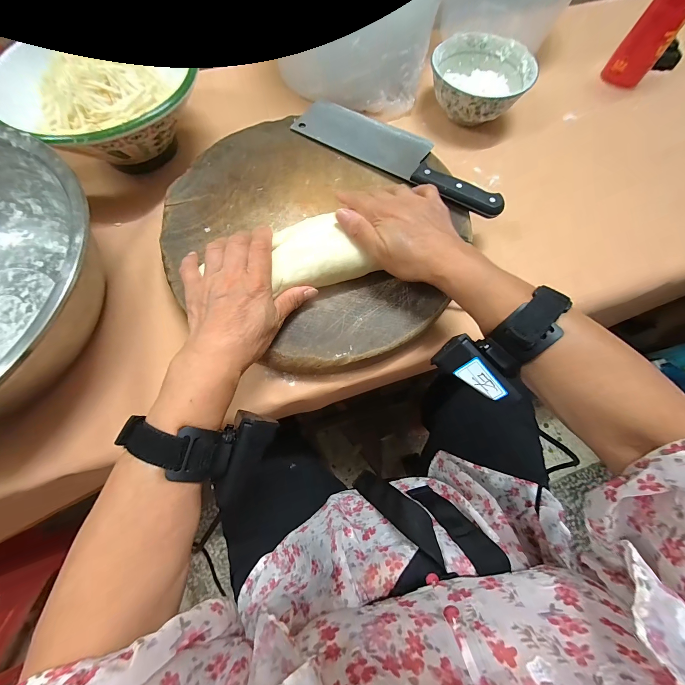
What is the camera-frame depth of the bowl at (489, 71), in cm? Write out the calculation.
Opposite edges: (431, 71), (538, 71)
True size across the line of sight ≈ 16.4 cm
Size in pixels = 538 - 431 = 107 px
Focal length ≈ 290 px
Distance = focal length × true size / size in pixels = 290 × 16.4 / 107 = 44.4 cm
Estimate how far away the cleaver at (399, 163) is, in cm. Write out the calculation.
Opposite edges: (305, 112), (504, 202)
True size across the line of sight ≈ 27.9 cm
Size in pixels = √((504 - 305)² + (202 - 112)²) = 218 px
Distance = focal length × true size / size in pixels = 290 × 27.9 / 218 = 37.1 cm
